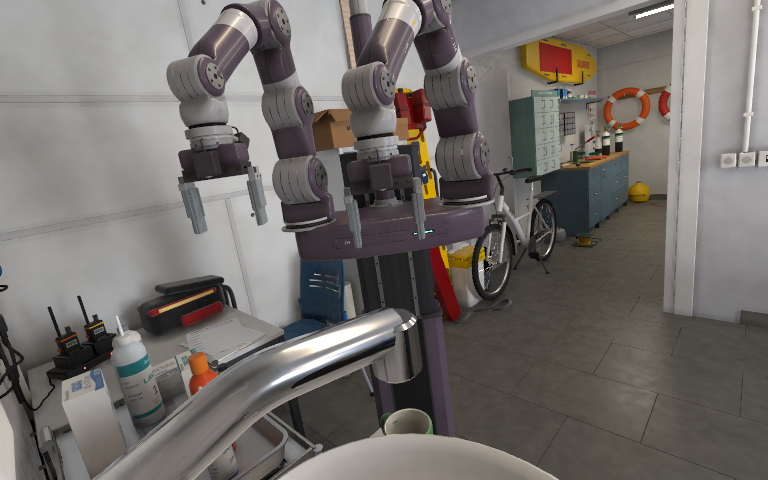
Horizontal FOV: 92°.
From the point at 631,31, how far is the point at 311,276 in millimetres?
5924

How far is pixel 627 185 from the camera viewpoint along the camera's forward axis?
19.408 ft

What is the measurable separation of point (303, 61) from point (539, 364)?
2352 mm

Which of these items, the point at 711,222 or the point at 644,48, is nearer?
the point at 711,222

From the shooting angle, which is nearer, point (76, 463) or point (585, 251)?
point (76, 463)

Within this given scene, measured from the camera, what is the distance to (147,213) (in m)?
1.74

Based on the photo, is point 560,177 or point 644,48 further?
point 644,48

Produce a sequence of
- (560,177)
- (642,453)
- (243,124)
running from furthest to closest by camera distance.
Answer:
(560,177) > (243,124) > (642,453)

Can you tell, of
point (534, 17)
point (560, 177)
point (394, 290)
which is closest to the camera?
point (394, 290)

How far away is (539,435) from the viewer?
1.76 meters

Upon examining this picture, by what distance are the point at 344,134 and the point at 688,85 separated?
2118 mm

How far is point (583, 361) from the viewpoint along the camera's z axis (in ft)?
7.43

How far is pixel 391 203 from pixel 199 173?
510 millimetres

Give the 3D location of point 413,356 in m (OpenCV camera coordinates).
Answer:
(0.014, 0.057, 0.183)

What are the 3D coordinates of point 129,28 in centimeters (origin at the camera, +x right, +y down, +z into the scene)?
(-112.3, -93.3, 165.0)

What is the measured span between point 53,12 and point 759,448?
3.35 m

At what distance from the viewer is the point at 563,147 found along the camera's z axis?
5.42m

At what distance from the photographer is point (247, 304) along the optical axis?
2.12m

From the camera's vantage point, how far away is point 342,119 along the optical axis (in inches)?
83.18

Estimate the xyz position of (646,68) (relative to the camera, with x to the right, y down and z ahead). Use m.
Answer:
(4.097, -2.677, 5.835)

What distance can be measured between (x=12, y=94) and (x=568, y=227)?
5107mm

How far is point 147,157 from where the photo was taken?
1730 mm

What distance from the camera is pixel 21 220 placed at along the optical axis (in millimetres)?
1444
